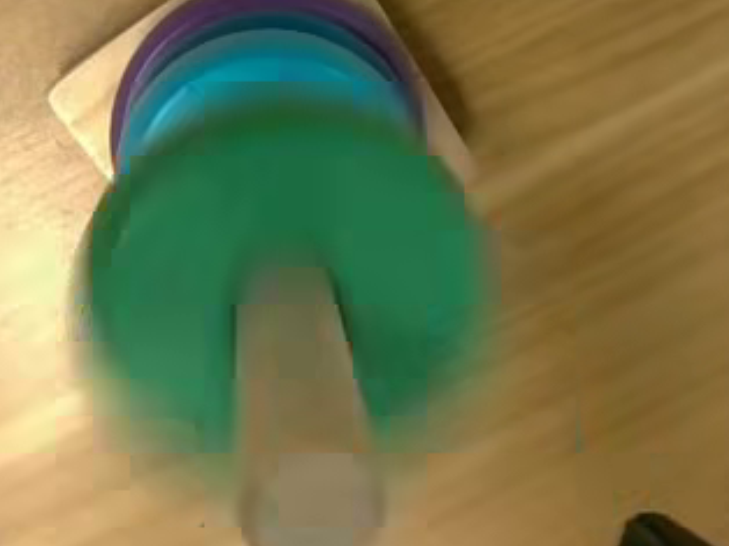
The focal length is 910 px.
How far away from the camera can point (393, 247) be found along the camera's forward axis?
0.130 m

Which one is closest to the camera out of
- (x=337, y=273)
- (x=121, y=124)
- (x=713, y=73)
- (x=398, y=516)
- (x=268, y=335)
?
(x=268, y=335)

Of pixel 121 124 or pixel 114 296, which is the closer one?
pixel 114 296

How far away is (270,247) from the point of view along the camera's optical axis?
0.125 meters

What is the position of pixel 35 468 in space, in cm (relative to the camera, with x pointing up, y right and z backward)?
(-6.2, -10.5, -28.2)

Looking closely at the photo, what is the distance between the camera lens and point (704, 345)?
0.300 m

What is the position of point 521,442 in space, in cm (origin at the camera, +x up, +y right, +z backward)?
(-5.5, 5.1, -30.3)

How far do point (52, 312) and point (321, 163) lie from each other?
16.8 cm

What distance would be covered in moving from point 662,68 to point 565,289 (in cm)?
7.0

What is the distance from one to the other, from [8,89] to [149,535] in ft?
0.491

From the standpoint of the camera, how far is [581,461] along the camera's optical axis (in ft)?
1.012

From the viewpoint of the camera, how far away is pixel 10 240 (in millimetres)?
256

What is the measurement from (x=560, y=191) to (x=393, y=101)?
10.2 cm

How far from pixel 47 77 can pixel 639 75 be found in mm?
167

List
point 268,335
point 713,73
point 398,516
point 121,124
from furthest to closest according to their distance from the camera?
1. point 398,516
2. point 713,73
3. point 121,124
4. point 268,335

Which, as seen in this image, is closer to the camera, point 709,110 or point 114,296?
point 114,296

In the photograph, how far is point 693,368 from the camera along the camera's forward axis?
30.2cm

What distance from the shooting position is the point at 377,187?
0.419 ft

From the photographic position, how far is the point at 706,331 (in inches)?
11.74

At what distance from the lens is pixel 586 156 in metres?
0.272

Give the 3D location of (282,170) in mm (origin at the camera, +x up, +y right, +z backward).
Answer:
(14, -11, -123)

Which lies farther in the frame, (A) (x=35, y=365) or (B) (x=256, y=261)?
(A) (x=35, y=365)

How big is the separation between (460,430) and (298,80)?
6.30 inches
